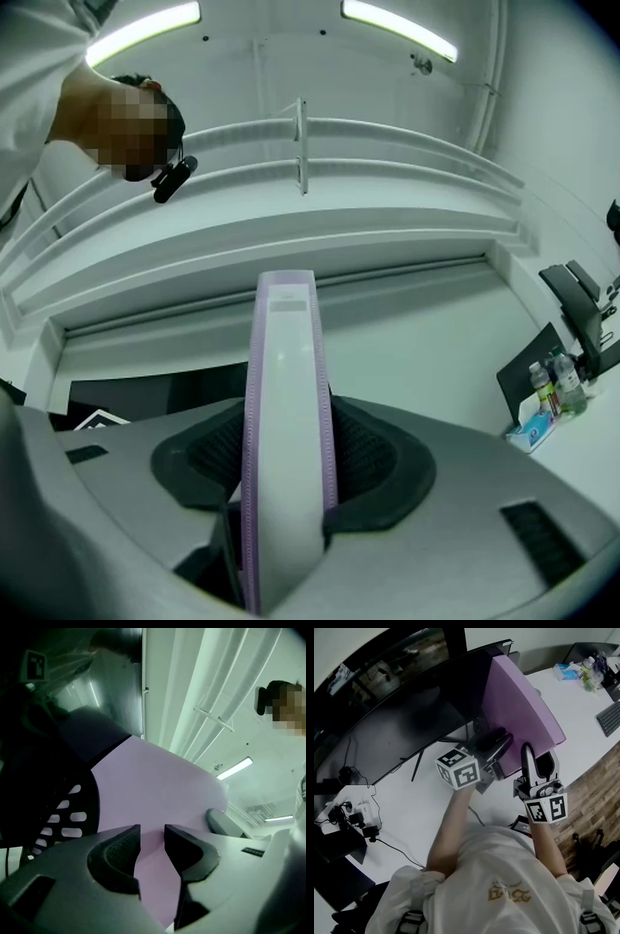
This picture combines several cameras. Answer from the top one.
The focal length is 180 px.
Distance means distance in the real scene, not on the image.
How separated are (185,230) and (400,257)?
126.1 cm

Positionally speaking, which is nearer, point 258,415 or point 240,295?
point 258,415

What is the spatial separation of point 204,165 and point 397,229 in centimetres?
115.6

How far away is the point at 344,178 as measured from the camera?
2.702 ft

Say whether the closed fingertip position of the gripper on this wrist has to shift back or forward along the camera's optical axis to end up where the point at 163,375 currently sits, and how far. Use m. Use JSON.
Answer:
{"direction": "forward", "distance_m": 0.177}

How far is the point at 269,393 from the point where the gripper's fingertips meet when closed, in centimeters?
2.4

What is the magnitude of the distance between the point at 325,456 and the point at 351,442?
14 mm

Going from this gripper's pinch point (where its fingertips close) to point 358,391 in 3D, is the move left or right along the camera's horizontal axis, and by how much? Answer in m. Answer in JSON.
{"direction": "right", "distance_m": 0.215}

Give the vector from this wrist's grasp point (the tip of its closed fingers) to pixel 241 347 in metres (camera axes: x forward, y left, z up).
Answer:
(0.683, 0.294, -0.125)

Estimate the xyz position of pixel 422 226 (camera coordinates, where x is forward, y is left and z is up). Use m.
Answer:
(1.137, -0.803, 0.581)

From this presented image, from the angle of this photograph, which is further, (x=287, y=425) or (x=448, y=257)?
(x=448, y=257)

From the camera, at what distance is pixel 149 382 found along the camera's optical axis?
27.1 centimetres

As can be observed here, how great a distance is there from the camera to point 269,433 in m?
0.075

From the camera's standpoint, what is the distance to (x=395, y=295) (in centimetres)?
99.4

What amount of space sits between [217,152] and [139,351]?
105.8cm

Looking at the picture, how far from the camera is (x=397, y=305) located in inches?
37.46

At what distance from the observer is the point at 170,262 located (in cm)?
85.7

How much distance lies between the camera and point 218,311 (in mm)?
902

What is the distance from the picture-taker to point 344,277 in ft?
3.383

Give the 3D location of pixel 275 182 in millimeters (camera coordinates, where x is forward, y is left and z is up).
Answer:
(757, 156, 613)

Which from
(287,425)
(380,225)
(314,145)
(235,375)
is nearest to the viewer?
(287,425)

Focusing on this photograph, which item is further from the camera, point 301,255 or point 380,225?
point 380,225

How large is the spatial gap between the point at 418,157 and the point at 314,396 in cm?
134.0

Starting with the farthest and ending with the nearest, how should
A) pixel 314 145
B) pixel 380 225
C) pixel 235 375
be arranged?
pixel 380 225 → pixel 314 145 → pixel 235 375

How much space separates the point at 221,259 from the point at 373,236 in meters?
0.835

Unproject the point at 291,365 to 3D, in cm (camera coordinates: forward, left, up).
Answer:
(9.2, 1.0, -2.9)

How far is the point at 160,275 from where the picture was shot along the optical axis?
0.758 meters
